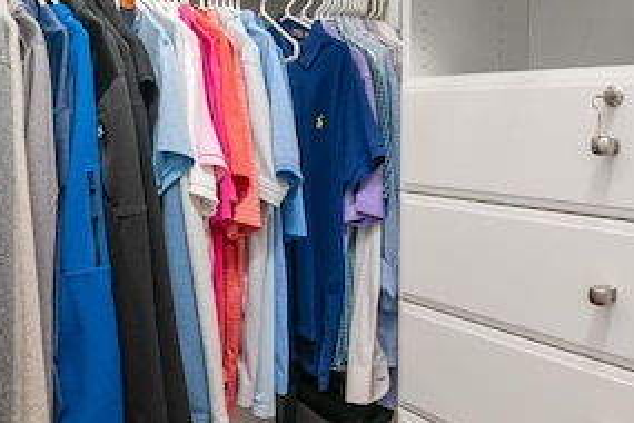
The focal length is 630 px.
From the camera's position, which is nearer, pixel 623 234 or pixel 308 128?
pixel 623 234

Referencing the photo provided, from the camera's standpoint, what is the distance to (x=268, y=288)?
3.98ft

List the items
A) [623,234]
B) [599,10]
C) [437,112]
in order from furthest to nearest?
[599,10] > [437,112] > [623,234]

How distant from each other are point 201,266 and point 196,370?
176 millimetres

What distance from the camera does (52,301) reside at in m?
0.95

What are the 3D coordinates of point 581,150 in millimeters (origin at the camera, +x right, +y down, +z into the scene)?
(384, -94, 922)

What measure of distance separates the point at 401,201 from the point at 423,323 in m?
0.22

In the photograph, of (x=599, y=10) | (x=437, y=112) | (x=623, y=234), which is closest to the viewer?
(x=623, y=234)

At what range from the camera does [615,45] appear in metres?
1.30

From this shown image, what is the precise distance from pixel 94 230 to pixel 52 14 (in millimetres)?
359

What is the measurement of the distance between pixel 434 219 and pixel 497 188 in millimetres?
143

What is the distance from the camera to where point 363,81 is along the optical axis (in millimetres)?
1206

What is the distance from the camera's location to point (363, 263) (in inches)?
50.4

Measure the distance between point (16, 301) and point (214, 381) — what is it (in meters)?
0.37

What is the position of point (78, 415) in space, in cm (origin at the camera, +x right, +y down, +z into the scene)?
(-35, 29, 97)

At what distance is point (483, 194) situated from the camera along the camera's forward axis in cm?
106

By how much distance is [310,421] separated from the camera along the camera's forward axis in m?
1.73

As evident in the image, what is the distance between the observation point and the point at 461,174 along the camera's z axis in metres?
1.09

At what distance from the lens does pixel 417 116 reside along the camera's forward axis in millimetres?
1151

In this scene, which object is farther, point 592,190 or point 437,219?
point 437,219

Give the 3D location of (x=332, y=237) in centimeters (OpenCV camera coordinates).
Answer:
(3, 4, 126)

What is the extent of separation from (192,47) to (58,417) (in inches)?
24.8

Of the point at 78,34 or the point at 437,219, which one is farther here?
the point at 437,219
